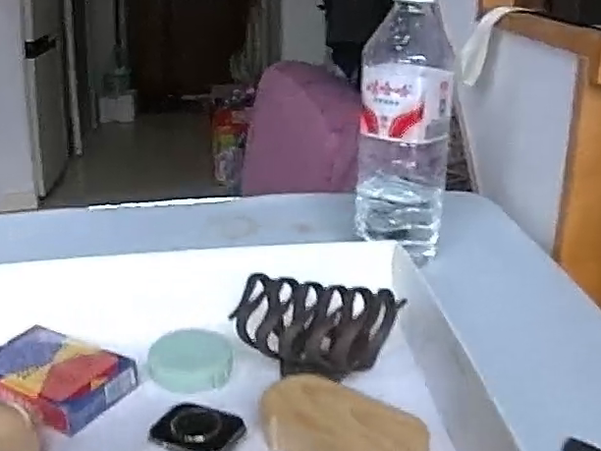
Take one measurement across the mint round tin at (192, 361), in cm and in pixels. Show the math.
Real span ≈ 5.2 cm
Edges: (147, 354), (232, 368)
Span in the image = √((232 - 147)² + (368 - 354)²) = 86 px
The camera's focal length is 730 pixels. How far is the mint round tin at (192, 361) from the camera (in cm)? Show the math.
Depth = focal length · real span / span in the image = 730 · 5.2 / 86 = 44.1 cm
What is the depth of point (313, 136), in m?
0.95
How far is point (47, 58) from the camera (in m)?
2.80
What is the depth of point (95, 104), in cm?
395.8
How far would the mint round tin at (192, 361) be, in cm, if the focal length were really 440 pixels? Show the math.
Depth = focal length · real span / span in the image = 440 · 5.2 / 86 = 26.6 cm
